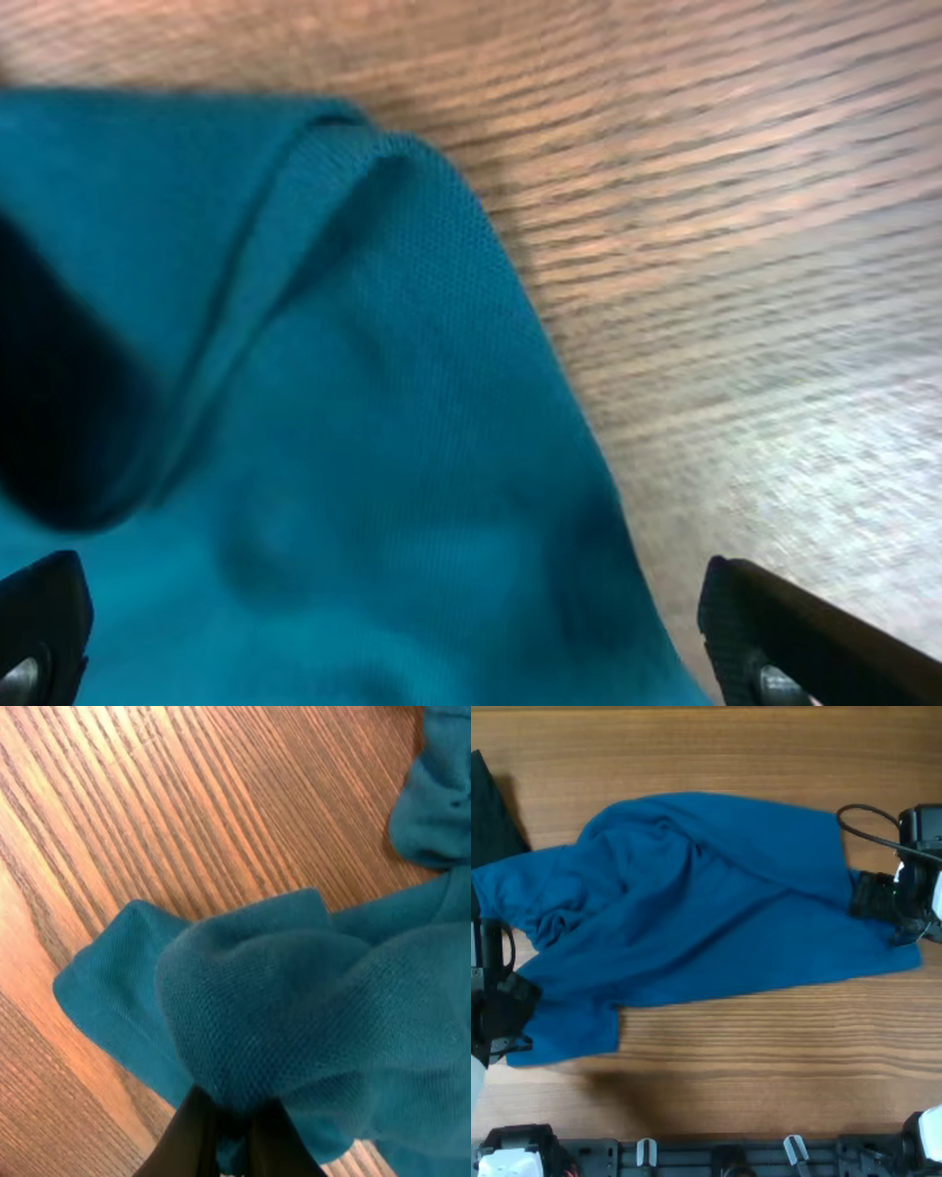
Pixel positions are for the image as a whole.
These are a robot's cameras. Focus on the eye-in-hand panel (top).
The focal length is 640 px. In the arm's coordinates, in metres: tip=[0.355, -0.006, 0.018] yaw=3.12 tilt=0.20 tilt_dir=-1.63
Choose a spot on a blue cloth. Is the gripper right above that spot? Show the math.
Blue cloth: at (296, 453)
Spot straight below the gripper: (407, 496)
Gap right in the picture ≈ -0.022 m
Gap up in the picture ≈ 0.008 m
Picture right, in the arm's axes = (cos(yaw), sin(yaw)) = (cos(3.12), sin(3.12)) = (-1.000, 0.022)
Picture up, in the arm's axes = (-sin(yaw), cos(yaw)) = (-0.022, -1.000)
Move = gap right · picture right + gap up · picture up = -0.022 · (-1.000, 0.022) + 0.008 · (-0.022, -1.000) = (0.022, -0.008) m
Target = tip + move = (0.355, -0.006) + (0.022, -0.008) = (0.377, -0.014) m
Length of the move = √(0.022² + (-0.008)²) = 0.023 m
Lined up (within 0.02 m)? 0.023 ≥ 0.02, so no
